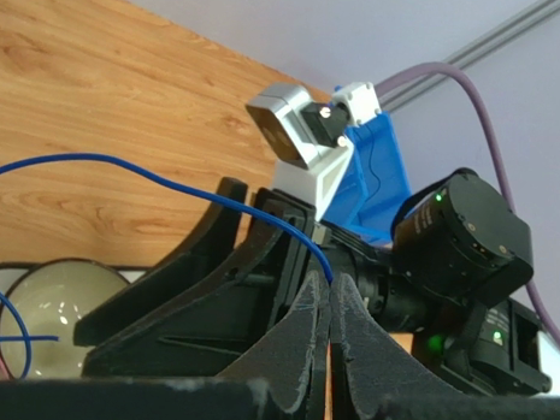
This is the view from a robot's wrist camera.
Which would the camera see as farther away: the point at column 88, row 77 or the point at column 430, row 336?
the point at column 88, row 77

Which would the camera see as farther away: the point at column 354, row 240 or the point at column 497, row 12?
the point at column 497, row 12

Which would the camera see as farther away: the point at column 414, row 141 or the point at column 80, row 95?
the point at column 414, row 141

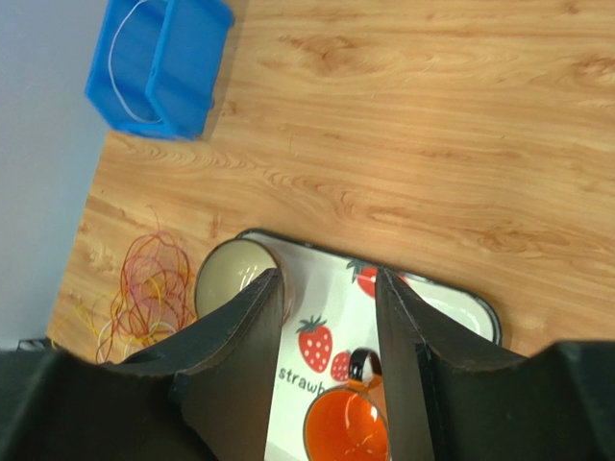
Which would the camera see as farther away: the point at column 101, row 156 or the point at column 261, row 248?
the point at column 101, row 156

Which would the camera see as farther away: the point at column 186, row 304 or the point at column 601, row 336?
the point at column 186, row 304

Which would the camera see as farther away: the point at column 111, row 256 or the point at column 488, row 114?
the point at column 111, row 256

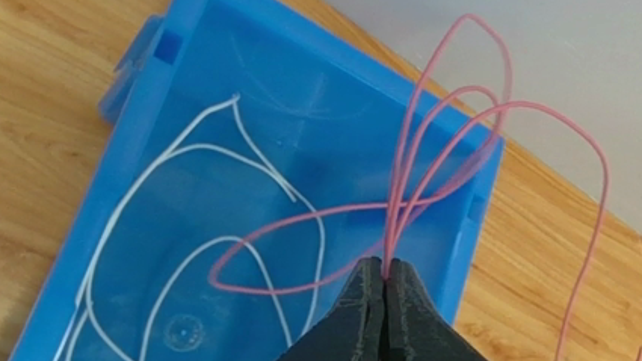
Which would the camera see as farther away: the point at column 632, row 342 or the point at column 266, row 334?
the point at column 632, row 342

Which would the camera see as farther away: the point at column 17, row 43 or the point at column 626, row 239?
the point at column 626, row 239

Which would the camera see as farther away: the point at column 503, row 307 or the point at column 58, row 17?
the point at column 503, row 307

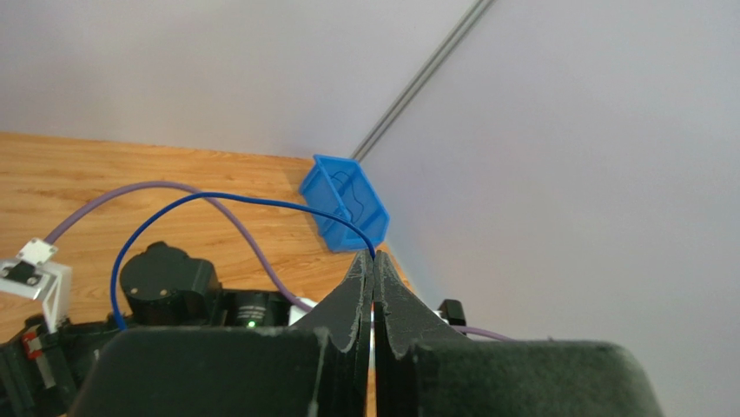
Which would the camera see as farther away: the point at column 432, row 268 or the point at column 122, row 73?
the point at column 432, row 268

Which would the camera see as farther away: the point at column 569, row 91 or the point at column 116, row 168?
the point at column 569, row 91

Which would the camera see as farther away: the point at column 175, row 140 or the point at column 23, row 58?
the point at column 175, row 140

